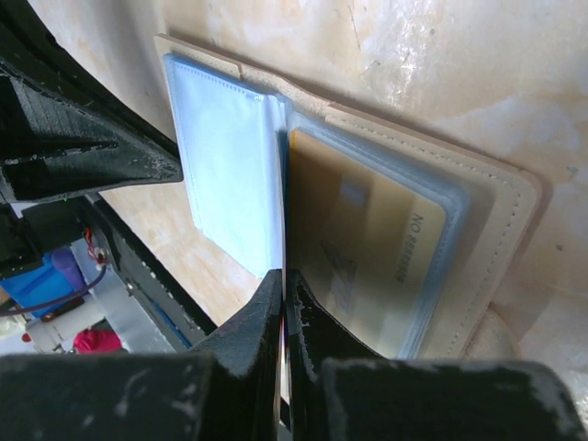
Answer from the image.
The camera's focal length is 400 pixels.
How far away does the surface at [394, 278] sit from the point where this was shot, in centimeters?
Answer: About 12.6 centimeters.
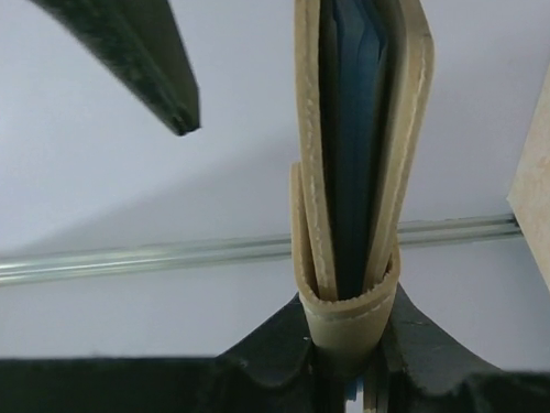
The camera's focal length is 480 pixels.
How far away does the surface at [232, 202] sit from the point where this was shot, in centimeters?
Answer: About 75.0 centimeters.
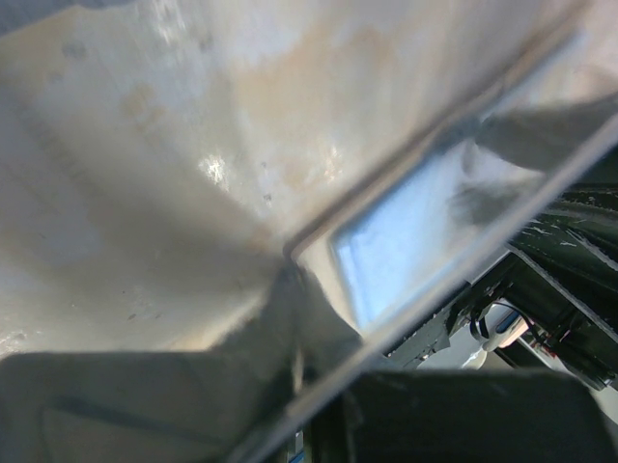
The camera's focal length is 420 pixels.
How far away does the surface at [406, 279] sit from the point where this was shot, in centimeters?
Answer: About 20.4 centimeters.
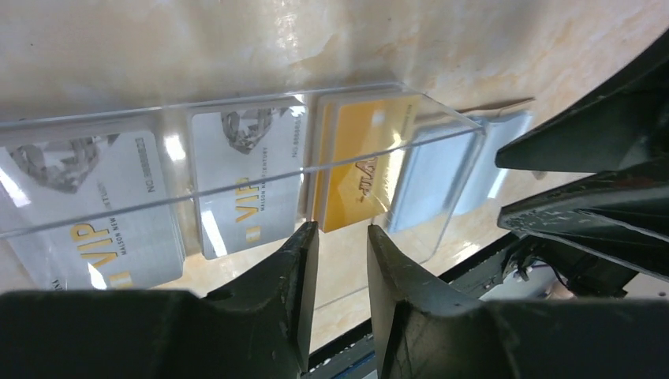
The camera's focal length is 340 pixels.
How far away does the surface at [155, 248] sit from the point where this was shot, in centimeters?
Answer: About 17.9 centimeters.
